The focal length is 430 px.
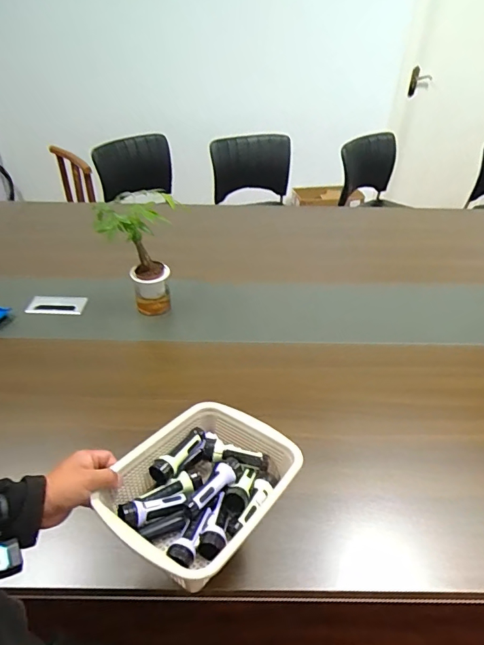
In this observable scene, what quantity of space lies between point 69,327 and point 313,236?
0.806 meters

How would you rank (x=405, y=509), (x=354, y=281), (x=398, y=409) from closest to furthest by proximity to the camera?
1. (x=405, y=509)
2. (x=398, y=409)
3. (x=354, y=281)

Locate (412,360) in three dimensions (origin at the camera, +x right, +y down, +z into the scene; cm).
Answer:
(40.3, 9.1, 101.5)

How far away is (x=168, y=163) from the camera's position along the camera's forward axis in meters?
2.014

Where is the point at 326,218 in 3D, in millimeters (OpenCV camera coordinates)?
(298, -368, 1517)

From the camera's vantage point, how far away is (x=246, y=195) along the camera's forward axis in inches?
85.37

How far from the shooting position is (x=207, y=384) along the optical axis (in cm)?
96.9

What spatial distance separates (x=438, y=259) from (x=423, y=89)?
62.51 inches

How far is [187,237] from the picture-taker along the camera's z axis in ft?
4.657

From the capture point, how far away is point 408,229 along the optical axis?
1.430 meters

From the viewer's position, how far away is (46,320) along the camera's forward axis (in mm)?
1161

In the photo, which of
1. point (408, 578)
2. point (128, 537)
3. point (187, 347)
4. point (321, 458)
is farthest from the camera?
point (187, 347)

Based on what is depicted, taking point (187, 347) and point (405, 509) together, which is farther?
point (187, 347)

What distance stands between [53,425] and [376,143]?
194.2 cm

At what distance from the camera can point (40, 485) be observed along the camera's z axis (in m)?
0.514

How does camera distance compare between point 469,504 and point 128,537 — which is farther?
point 469,504

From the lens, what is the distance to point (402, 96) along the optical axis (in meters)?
2.471

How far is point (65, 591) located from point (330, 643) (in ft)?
2.898

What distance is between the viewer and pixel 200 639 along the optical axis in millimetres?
1199

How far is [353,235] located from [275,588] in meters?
1.074

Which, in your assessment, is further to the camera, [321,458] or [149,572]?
[321,458]

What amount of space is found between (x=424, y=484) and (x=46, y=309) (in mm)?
1004

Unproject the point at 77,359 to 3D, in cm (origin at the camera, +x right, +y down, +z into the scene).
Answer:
(-39.5, 8.9, 103.7)
